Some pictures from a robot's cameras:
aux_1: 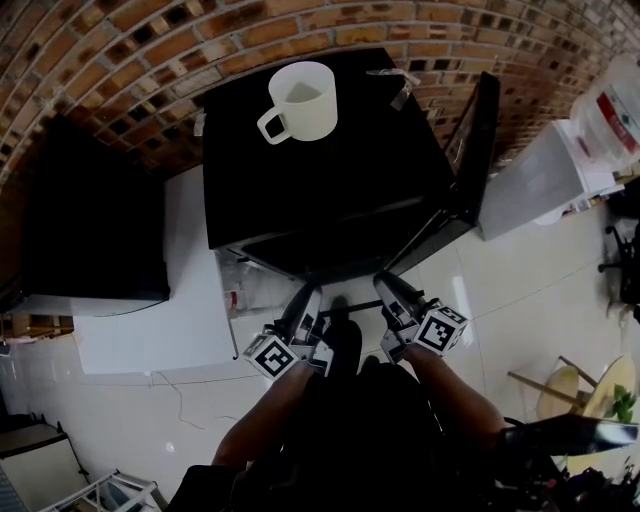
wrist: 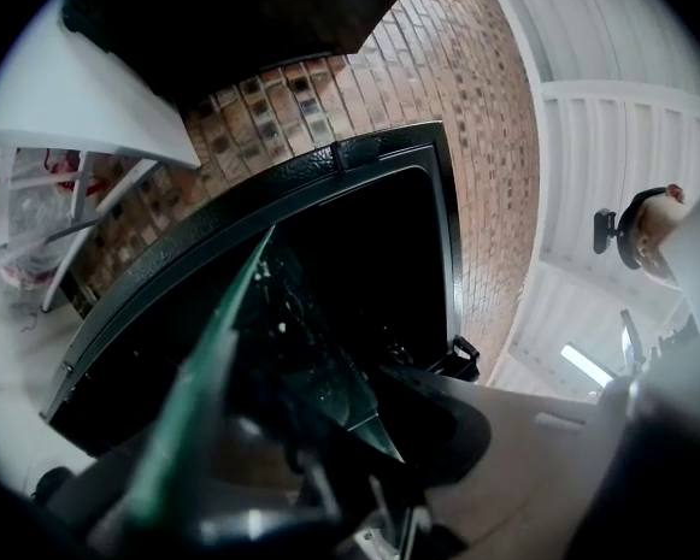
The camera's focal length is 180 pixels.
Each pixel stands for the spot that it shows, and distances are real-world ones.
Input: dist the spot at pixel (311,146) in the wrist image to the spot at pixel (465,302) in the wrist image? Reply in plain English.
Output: It comes to 109.4 centimeters.
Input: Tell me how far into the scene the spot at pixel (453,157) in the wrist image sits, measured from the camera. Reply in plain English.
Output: Somewhere near 54.5 centimeters.
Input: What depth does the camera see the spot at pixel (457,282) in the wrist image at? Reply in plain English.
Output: The depth is 21.4 centimeters.
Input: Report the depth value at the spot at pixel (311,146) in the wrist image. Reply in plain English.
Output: It's 40.8 centimeters away.
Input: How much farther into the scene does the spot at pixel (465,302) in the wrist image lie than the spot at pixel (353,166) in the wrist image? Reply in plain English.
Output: Roughly 85.6 centimeters farther from the camera.
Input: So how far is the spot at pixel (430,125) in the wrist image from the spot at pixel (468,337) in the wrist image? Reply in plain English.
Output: roughly 150.3 centimeters
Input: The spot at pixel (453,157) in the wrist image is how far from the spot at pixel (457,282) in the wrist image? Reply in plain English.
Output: The distance is about 62.2 centimeters.
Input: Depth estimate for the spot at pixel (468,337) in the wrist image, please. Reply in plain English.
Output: 121.8 centimeters.
